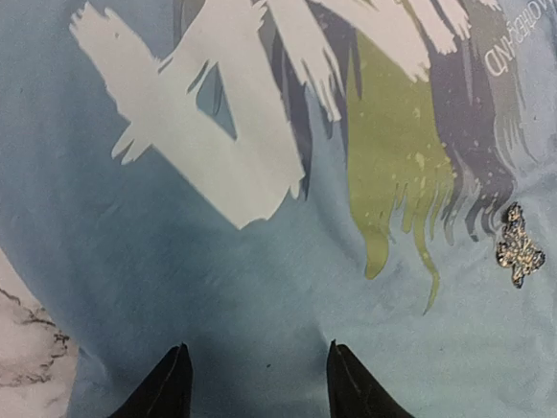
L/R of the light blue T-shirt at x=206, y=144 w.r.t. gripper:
left
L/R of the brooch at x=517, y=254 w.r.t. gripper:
right
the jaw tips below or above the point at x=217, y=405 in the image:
above
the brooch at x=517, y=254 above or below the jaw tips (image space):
above
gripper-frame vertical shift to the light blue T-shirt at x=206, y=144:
5.7 cm up
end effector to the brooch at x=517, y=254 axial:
3.5 cm
